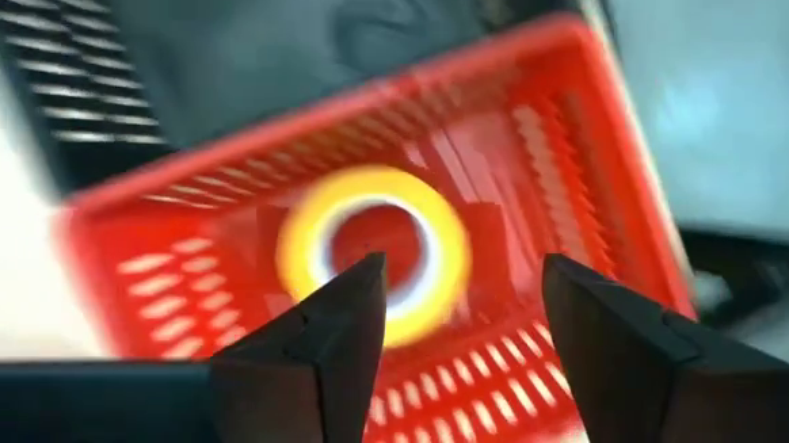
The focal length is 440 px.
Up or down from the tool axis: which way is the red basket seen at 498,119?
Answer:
Up
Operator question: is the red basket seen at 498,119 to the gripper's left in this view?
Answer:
No
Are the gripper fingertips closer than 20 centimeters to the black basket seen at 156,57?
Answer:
Yes
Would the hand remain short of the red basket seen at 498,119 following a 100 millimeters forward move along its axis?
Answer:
No
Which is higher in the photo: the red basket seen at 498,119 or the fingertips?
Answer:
The red basket seen at 498,119
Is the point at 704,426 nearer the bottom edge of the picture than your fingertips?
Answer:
Yes
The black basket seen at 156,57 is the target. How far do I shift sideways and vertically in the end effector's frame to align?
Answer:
Left 10.9 centimeters and up 4.9 centimeters
